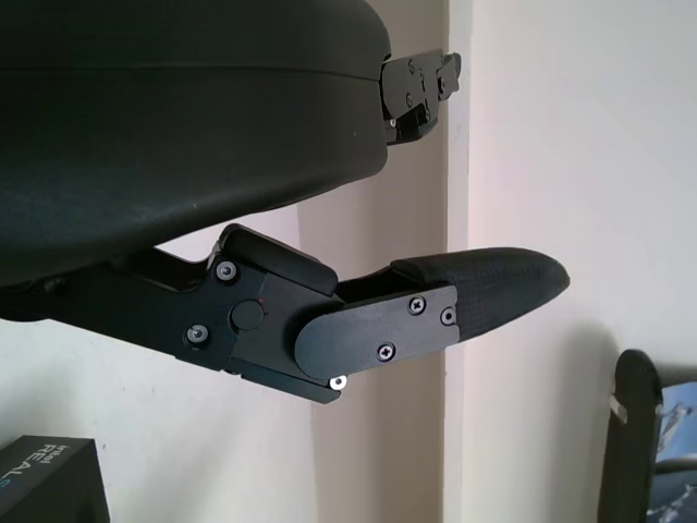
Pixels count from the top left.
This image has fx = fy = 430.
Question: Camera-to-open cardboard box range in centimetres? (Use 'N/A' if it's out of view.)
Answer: N/A

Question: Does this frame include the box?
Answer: yes

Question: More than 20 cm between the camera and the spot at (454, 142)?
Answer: yes

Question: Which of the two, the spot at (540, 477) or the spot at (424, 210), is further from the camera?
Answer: the spot at (540, 477)

